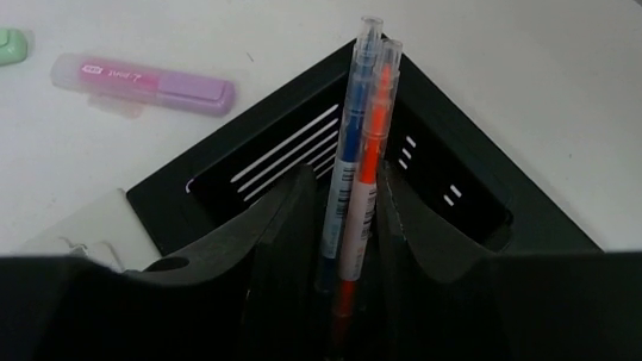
<question>Along the gripper's pointing direction, how far is the fingertip plane from the green highlighter? Tell me briefly.</question>
<answer>14.6 centimetres or so.</answer>
<question>Which direction and how far sideways to align the fingertips with the green highlighter? Tell me briefly.</question>
<answer>Should be 22.6 centimetres to the left.</answer>
<question>How far across, left or right, is the blue pen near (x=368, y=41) from the jaws? Answer in a sentence.</question>
<answer>It comes to 0.8 centimetres to the right.</answer>
<question>What's the remaining forward stroke to the blue pen? Tell me briefly.</question>
<answer>4.3 centimetres ahead.</answer>
